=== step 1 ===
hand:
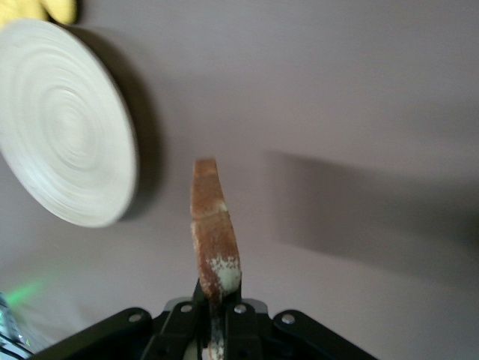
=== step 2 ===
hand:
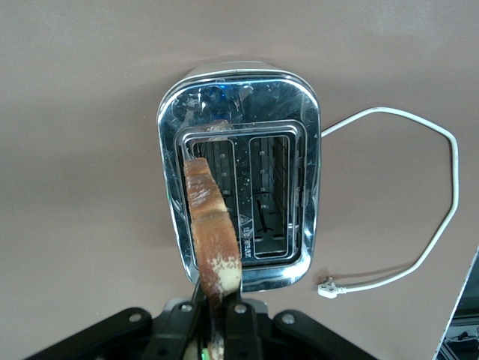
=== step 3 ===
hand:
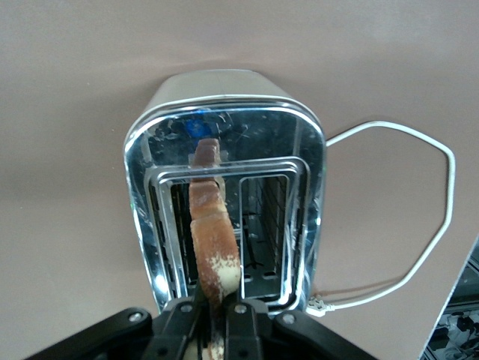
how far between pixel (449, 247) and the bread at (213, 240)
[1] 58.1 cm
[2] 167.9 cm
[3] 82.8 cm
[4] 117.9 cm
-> 1
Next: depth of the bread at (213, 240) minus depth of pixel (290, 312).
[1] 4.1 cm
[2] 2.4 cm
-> 2
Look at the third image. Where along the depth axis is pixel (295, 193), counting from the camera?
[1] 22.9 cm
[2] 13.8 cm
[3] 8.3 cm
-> 1
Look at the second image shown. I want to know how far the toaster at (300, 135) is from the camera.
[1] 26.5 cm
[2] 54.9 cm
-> 1
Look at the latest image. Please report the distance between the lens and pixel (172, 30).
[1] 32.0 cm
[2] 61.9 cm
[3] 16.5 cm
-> 1
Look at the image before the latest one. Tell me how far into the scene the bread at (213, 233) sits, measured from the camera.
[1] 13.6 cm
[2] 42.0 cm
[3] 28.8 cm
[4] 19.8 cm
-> 1
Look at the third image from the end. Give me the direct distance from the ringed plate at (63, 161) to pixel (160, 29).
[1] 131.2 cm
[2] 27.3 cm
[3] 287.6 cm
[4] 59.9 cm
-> 2
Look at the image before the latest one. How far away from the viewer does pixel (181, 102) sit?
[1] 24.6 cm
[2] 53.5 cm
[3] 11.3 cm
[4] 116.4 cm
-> 1
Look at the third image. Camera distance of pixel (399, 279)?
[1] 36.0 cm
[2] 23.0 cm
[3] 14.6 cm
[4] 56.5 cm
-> 4
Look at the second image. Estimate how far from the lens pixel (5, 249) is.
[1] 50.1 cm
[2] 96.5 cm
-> 1
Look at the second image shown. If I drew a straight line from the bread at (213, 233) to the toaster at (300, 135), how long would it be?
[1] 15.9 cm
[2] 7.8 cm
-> 1
